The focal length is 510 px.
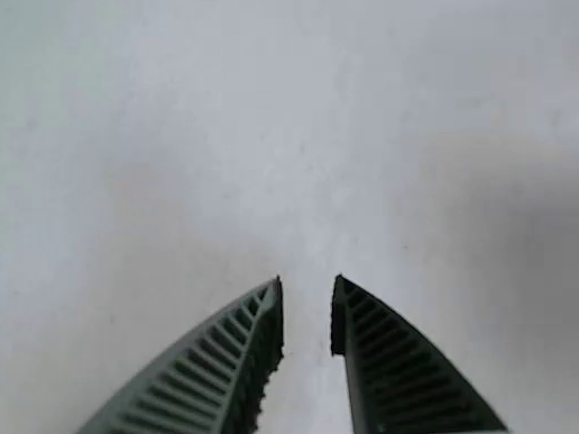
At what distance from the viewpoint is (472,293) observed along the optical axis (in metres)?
0.165

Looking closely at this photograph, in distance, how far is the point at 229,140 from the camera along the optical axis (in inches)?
7.57

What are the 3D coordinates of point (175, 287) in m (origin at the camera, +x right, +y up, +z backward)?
(-0.039, -0.024, -0.178)

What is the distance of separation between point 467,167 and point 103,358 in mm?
140

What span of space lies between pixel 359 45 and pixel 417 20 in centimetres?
2.5

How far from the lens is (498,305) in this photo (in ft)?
0.536

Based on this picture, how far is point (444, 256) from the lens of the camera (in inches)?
6.69

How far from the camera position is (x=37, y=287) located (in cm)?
18.4

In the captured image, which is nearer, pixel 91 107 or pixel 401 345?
pixel 401 345

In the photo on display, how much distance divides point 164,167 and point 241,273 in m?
0.051

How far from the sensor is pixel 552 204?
0.171 metres

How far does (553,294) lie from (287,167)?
9.8 cm

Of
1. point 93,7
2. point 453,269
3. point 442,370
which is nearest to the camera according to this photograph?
point 442,370

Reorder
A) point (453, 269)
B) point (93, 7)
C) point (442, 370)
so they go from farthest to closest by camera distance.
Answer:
1. point (93, 7)
2. point (453, 269)
3. point (442, 370)

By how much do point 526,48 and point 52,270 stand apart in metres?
0.193

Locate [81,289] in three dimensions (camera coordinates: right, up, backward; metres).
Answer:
(-0.073, -0.025, -0.182)

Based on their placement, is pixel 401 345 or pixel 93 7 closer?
pixel 401 345

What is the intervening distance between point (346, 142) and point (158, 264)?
8.0cm

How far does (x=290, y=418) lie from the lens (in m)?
0.161

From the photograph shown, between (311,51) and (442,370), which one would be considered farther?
(311,51)

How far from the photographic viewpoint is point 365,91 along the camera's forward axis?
0.192 m

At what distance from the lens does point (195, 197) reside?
0.187 meters

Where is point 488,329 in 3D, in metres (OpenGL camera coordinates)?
(0.063, -0.035, -0.162)
